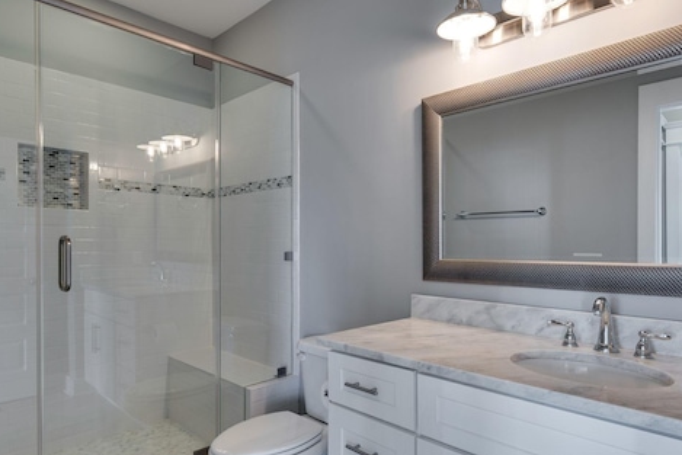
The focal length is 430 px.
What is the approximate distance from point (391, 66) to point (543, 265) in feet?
3.78

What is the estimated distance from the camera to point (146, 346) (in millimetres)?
2651

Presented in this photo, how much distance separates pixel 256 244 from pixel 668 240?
210cm

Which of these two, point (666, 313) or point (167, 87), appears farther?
point (167, 87)

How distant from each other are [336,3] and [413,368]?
1996mm

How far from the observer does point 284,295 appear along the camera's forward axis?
2.60 meters

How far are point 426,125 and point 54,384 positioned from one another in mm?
2309

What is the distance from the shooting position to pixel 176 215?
8.96 ft

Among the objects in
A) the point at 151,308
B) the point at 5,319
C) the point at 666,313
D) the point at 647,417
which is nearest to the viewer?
the point at 647,417

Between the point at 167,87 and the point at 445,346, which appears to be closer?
the point at 445,346

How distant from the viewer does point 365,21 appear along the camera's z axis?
218cm

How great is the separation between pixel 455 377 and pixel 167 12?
2962 millimetres

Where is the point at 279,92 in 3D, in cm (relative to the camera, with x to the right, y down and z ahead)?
(-36, -80, 264)

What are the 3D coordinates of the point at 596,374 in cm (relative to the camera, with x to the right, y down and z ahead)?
(75, 43, 118)

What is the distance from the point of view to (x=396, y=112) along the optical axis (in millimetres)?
2004

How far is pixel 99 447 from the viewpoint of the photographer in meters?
2.32

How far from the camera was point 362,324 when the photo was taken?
83.9 inches

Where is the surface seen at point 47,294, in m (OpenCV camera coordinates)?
(-1.51, 0.35, 2.30)

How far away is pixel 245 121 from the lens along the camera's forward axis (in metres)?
2.70

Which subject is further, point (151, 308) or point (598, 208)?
point (151, 308)

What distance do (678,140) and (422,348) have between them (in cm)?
97

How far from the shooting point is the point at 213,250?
2.70 metres

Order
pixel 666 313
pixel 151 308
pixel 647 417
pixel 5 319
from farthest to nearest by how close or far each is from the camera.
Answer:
pixel 151 308
pixel 5 319
pixel 666 313
pixel 647 417
